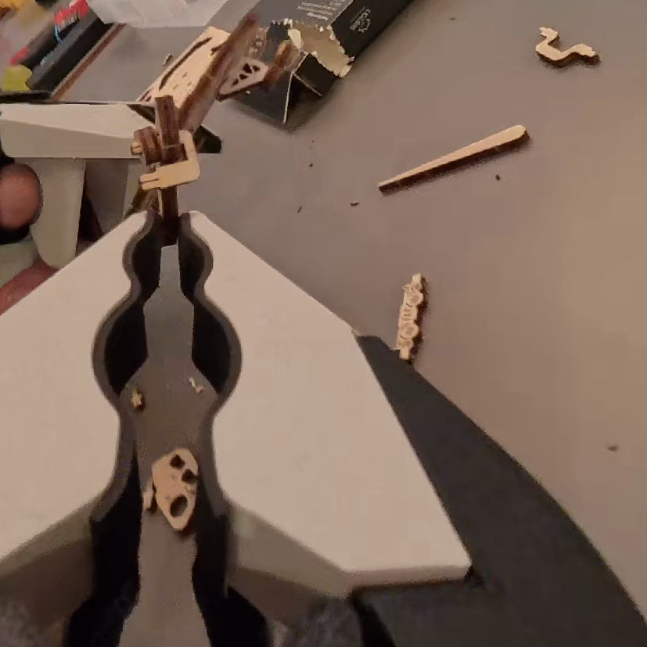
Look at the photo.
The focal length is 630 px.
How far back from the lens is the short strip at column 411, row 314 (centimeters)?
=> The depth is 21.0 cm.
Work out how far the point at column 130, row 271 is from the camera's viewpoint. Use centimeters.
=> Around 10.4 cm.
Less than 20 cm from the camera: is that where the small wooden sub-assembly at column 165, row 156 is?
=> Yes.
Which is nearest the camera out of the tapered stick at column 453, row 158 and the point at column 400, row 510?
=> The point at column 400, row 510, it seems.
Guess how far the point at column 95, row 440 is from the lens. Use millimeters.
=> Around 74 mm.
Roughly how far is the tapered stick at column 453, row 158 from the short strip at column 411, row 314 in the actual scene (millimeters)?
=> Approximately 68 mm.
